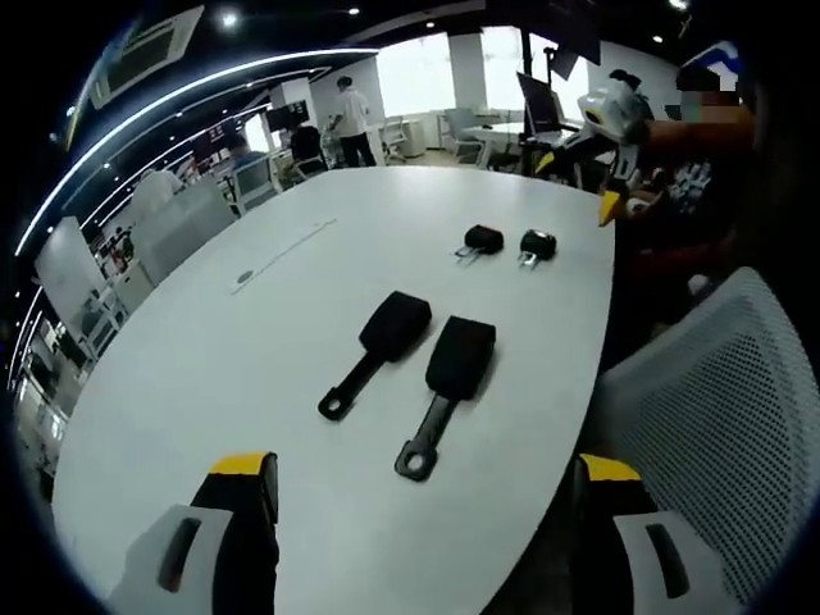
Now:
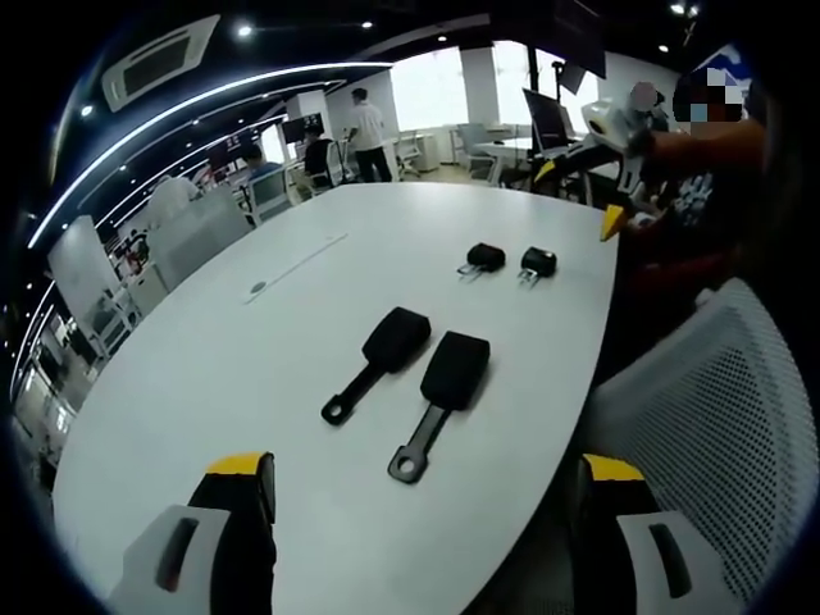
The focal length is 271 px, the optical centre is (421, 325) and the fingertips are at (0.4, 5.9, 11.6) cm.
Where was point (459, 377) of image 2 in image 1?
[465, 364]
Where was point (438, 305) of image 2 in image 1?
[437, 289]
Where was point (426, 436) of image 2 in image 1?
[432, 429]
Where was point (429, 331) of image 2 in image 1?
[430, 316]
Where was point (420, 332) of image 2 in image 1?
[421, 318]
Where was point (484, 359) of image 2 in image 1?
[490, 345]
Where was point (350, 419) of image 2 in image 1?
[349, 413]
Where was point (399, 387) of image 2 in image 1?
[400, 377]
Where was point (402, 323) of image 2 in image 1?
[401, 308]
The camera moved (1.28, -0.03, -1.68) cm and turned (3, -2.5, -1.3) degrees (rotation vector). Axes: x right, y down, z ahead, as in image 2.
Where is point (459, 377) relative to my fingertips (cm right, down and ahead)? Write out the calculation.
Match in image 1: (465, 364)
Lens distortion: small
Corrected for the turn = (465, 364) rotated by (-3, 2.5, 1.3) degrees = (477, 380)
Parallax in x = 477 - 459 = 18 px
Pixels from centre = 477 - 421 = 56 px
Depth = (focal length * move right - pixels from centre * move ahead) / parallax = (271 * 1.28 - 56 * (-1.68)) / 18 = (346.88 - (-94.08)) / 18 = 440.96 / 18 = 24.5 cm
Right of the camera = (x - centre x) * depth / focal length = (459 - 421) * 24.5 / 271 = 3.4 cm
Down from the camera = (y - centre y) * depth / focal length = (377 - 325) * 24.5 / 271 = 4.7 cm
From the fingertips = (right, down, depth) - fingertips = (3.4, 4.7, 24.5) - (0.4, 5.9, 11.6) = (3.0, -1.2, 12.9) cm
Would closing now pinch that exact spot? no
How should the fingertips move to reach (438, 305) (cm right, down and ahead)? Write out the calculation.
Match in image 1: (437, 289)
Lens distortion: small
Corrected for the turn = (437, 289) rotated by (-3, 2.5, 1.3) degrees = (449, 304)
Parallax in x = 449 - 438 = 11 px
Pixels from centre = 449 - 421 = 28 px
Depth = (focal length * move right - pixels from centre * move ahead) / parallax = (271 * 1.28 - 28 * (-1.68)) / 11 = (346.88 - (-47.04)) / 11 = 393.92 / 11 = 35.8 cm
Right of the camera = (x - centre x) * depth / focal length = (438 - 421) * 35.8 / 271 = 2.2 cm
Down from the camera = (y - centre y) * depth / focal length = (305 - 325) * 35.8 / 271 = -2.6 cm
From the fingertips = (right, down, depth) - fingertips = (2.2, -2.6, 35.8) - (0.4, 5.9, 11.6) = (1.8, -8.5, 24.2) cm
Would closing now pinch that exact spot? no
